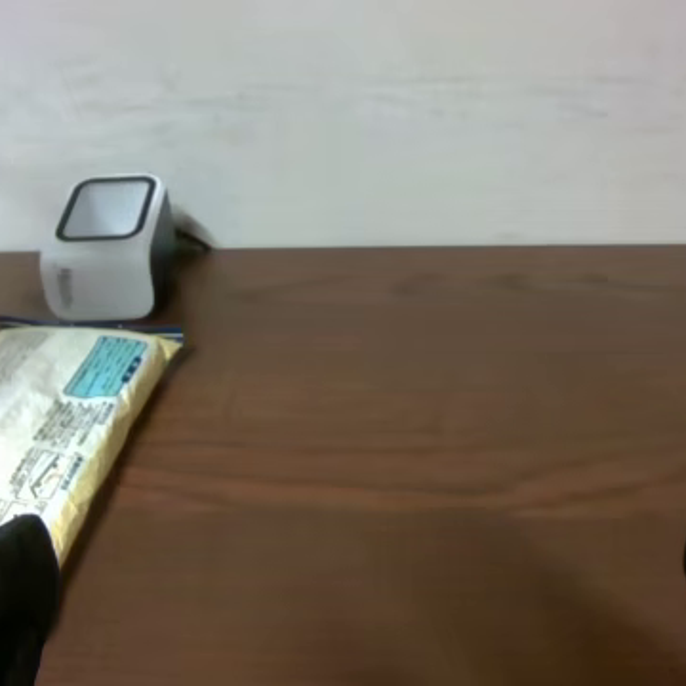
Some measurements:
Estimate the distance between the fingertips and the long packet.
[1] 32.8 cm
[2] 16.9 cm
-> [1]
